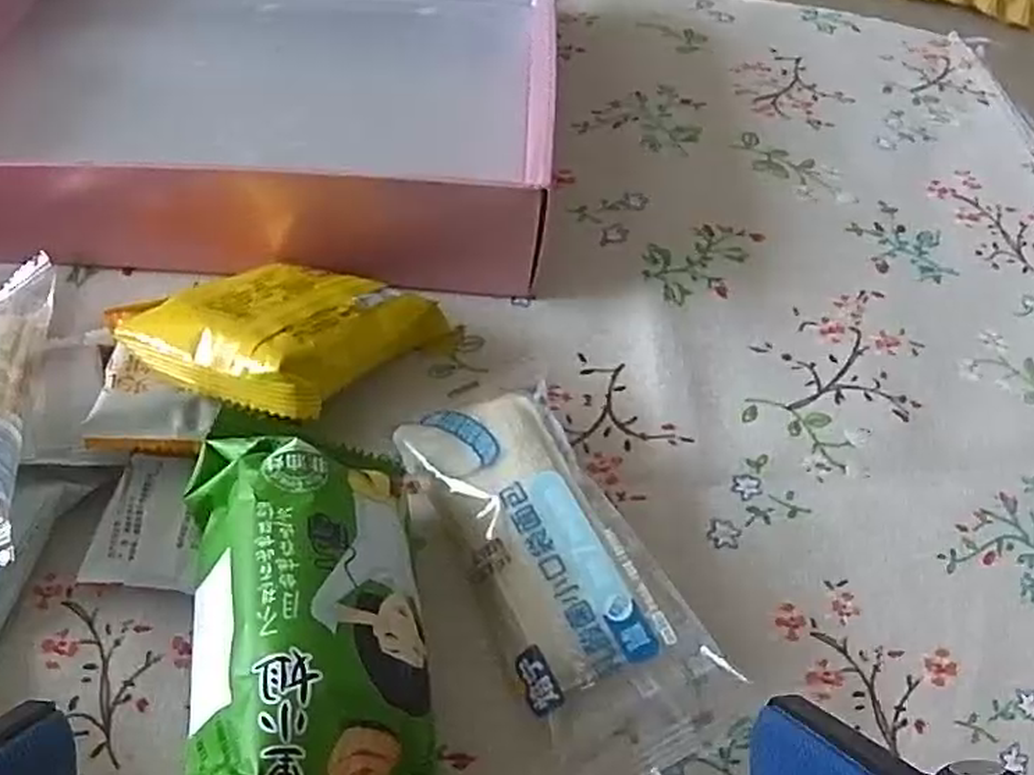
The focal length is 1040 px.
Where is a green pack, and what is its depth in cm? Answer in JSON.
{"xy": [324, 668], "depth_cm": 19.4}
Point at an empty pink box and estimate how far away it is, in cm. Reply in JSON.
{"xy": [192, 216], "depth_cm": 30.0}
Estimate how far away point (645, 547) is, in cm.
23.8
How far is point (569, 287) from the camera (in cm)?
32.0
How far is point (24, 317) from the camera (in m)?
0.283
